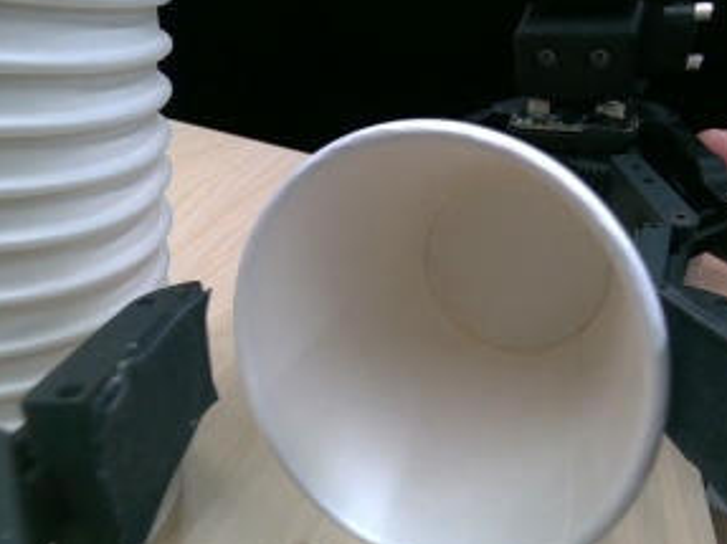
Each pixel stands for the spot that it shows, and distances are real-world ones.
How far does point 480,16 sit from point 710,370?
2.395ft

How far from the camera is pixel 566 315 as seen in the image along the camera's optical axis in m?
0.14

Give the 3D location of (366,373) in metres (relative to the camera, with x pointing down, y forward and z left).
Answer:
(0.023, 0.125, -0.001)

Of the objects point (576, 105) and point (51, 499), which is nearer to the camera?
point (51, 499)

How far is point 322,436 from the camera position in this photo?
0.11 m

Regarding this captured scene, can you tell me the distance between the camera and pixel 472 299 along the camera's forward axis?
0.494ft

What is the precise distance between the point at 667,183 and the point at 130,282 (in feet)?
0.58

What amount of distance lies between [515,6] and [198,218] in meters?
0.52

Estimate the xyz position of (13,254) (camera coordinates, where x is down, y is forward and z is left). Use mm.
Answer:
(-4, 116, 73)

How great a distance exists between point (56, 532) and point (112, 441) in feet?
0.04

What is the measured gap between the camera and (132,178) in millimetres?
132

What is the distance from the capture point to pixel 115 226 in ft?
0.42

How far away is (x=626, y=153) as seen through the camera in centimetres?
20.0

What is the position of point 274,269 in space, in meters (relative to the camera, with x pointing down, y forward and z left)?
(0.000, 0.102, 0.016)

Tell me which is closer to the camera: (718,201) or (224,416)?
(718,201)

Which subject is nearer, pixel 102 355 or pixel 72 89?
pixel 102 355

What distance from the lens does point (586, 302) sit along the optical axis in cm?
13.8

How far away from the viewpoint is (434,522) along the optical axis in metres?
0.10

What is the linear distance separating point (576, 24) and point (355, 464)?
0.555 ft

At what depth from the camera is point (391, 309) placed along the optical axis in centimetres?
13.7

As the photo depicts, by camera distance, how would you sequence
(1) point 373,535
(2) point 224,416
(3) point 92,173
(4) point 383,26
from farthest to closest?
(4) point 383,26
(2) point 224,416
(3) point 92,173
(1) point 373,535

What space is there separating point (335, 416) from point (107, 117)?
79 mm

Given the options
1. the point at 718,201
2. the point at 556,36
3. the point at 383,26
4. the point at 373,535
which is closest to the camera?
the point at 373,535
